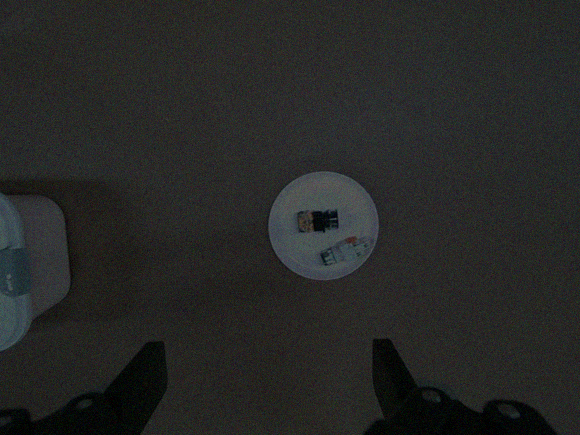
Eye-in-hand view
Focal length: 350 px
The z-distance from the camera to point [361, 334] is 24.8 inches.
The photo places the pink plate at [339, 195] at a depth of 23.5 inches.
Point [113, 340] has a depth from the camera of 25.4 inches.
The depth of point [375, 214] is 23.2 inches.
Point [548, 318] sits 24.3 inches from the camera.
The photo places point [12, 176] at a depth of 24.0 inches.
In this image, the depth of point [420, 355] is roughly 24.9 inches.
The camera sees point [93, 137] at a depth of 23.6 inches.
